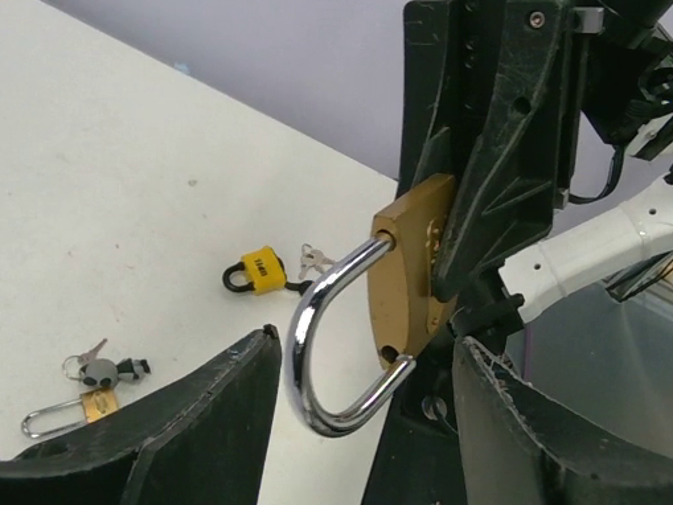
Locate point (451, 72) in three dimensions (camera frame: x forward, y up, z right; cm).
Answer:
(24.3, 7.6, 4.9)

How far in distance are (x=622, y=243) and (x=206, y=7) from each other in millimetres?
629

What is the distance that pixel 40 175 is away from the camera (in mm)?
657

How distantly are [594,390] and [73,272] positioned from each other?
2.110 feet

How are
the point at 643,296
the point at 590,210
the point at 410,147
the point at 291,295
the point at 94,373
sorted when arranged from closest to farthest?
the point at 410,147, the point at 94,373, the point at 291,295, the point at 590,210, the point at 643,296

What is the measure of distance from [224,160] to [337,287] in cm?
62.0

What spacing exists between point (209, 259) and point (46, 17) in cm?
44.2

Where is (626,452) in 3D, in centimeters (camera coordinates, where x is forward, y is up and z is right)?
(7.0, -2.6, 3.8)

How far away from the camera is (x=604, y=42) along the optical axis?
0.297 m

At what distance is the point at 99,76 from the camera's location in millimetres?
781

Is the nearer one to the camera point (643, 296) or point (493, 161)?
point (493, 161)

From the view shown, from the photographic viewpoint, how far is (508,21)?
0.220 m

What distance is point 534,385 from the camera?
70.0 centimetres

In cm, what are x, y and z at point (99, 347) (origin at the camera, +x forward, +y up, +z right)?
(55.8, -9.0, -22.4)

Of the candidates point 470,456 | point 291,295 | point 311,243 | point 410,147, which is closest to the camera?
point 470,456

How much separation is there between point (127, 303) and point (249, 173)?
24.6cm

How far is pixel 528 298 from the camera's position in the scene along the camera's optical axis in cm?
55.4

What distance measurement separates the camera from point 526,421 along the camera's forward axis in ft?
0.276

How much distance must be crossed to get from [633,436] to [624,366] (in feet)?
0.351

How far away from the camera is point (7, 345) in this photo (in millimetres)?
532

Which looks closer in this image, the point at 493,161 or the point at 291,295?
the point at 493,161

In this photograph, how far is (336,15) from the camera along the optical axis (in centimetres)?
76.9

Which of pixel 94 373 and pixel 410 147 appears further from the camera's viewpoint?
pixel 94 373
